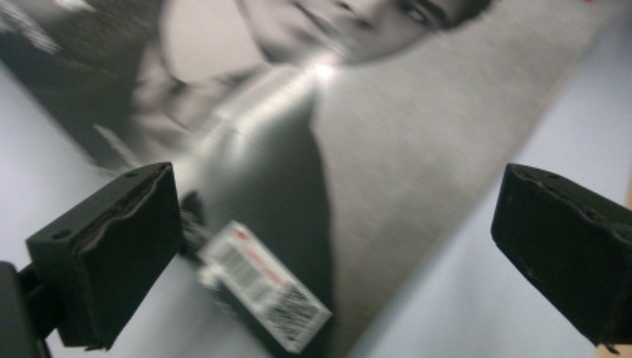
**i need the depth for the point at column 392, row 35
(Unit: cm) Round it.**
I'd estimate 14 centimeters.

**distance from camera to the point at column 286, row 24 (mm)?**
137 millimeters from the camera.

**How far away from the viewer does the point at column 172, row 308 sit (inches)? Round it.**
5 inches, roughly.

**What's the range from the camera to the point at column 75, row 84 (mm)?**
Close to 124 millimeters.

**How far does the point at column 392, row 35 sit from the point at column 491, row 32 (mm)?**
Somewhere around 47 millimeters.

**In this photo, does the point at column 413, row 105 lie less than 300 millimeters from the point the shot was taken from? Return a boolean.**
true

